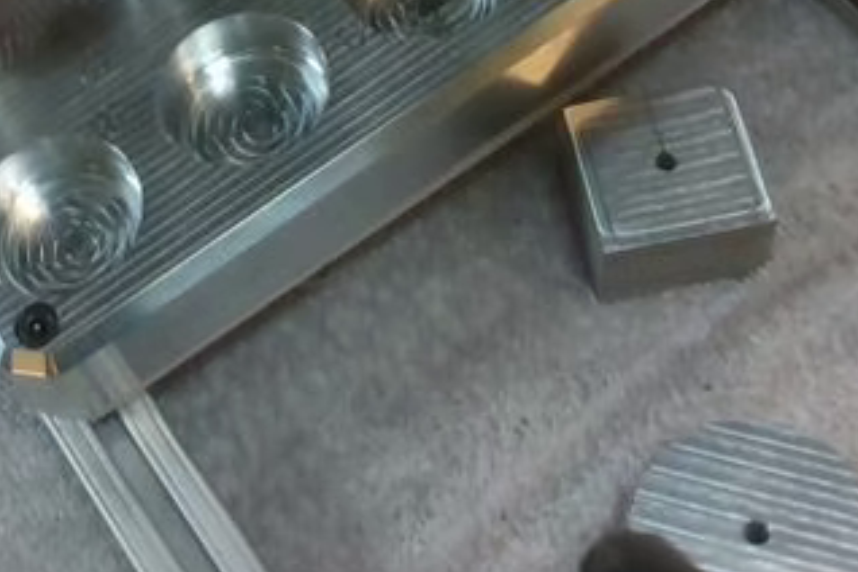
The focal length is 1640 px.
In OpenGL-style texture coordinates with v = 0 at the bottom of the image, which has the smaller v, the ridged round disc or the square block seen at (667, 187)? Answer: the ridged round disc
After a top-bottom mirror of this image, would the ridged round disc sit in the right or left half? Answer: right
